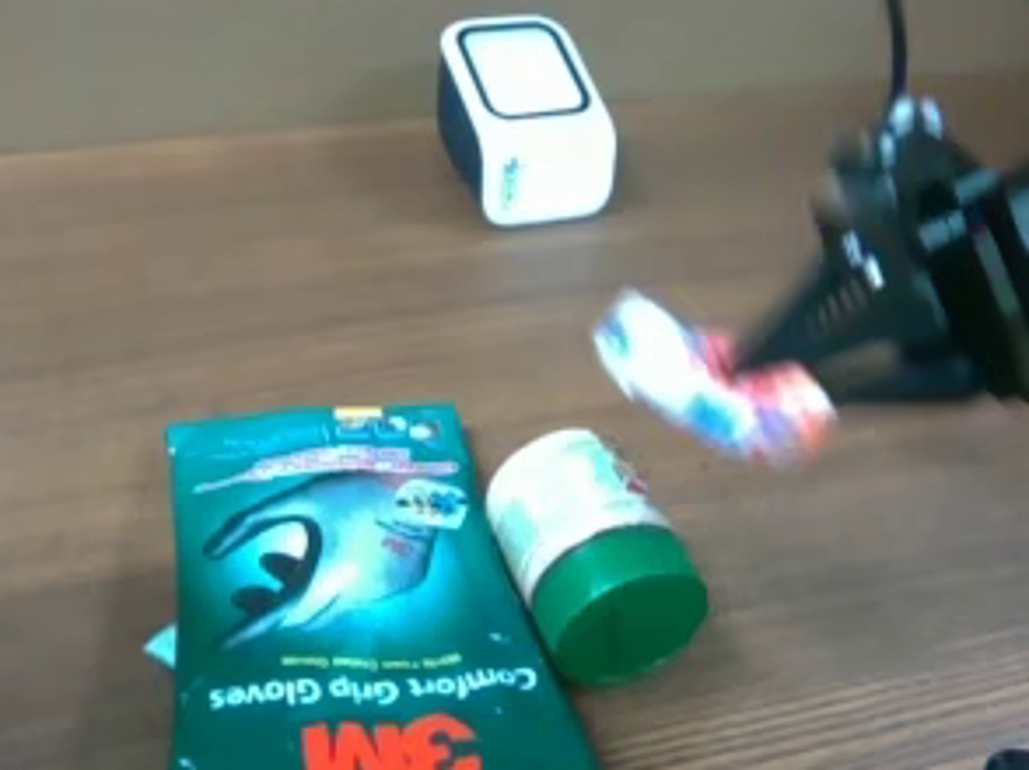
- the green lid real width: 6.2 cm
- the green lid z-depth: 42.1 cm
